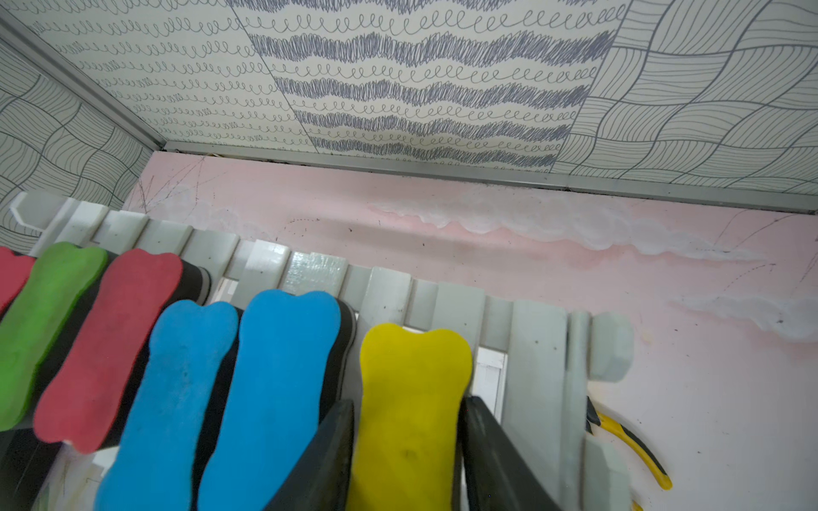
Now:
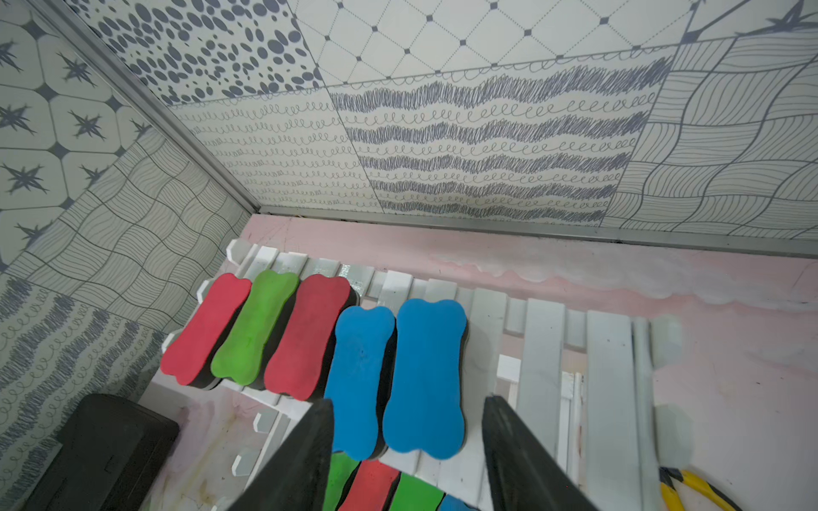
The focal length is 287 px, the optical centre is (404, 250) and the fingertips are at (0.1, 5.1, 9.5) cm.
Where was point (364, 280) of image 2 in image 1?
[223, 254]
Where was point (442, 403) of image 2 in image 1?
[288, 454]
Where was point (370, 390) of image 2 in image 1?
[187, 437]
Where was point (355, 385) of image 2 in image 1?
[166, 429]
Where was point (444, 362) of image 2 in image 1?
[302, 388]
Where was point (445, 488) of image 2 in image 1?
out of view
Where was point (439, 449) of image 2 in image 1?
out of view
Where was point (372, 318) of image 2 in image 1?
[206, 320]
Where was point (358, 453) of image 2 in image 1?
out of view
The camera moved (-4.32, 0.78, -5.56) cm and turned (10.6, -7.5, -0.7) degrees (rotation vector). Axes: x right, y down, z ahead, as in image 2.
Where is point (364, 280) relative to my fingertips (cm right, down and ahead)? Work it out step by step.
In image 1: (223, 254)
Lens distortion: small
Without the rotation = (223, 254) rotated by (-10.6, 7.5, 0.7) degrees = (269, 304)
Disparity in x = 269 − 364 = -95 px
Pixels from centre = 269 − 404 = -135 px
Depth = (focal length × move right − pixels from centre × move ahead) ÷ disparity = (287 × (-4.32) − (-135) × (-5.56)) ÷ (-95) = (-1239.84 − 750.6) ÷ (-95) = -1990.44 ÷ (-95) = 21.0 cm
Right of the camera = (x − centre x) × depth ÷ focal length = (364 − 404) × 21.0 ÷ 287 = -2.9 cm
Down from the camera = (y − centre y) × depth ÷ focal length = (280 − 250) × 21.0 ÷ 287 = 2.2 cm
From the fingertips = (right, down, depth) − fingertips = (-2.9, 2.2, 21.0) − (0.1, 5.1, 9.5) = (-3.0, -2.9, 11.5) cm
Between the fingers? no
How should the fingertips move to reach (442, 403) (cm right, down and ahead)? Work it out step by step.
In image 1: (288, 454)
Lens distortion: small
Without the rotation = (288, 454) rotated by (-10.6, 7.5, 0.7) degrees = (312, 532)
Disparity in x = 312 − 442 = -130 px
Pixels from centre = 312 − 404 = -92 px
Depth = (focal length × move right − pixels from centre × move ahead) ÷ disparity = (287 × (-4.32) − (-92) × (-5.56)) ÷ (-130) = (-1239.84 − 511.52) ÷ (-130) = -1751.36 ÷ (-130) = 13.5 cm
Right of the camera ≈ 1.8 cm
Down from the camera ≈ 6.8 cm
From the fingertips = (right, down, depth) − fingertips = (1.8, 6.8, 13.5) − (0.1, 5.1, 9.5) = (1.7, 1.7, 4.0) cm
Between the fingers? no
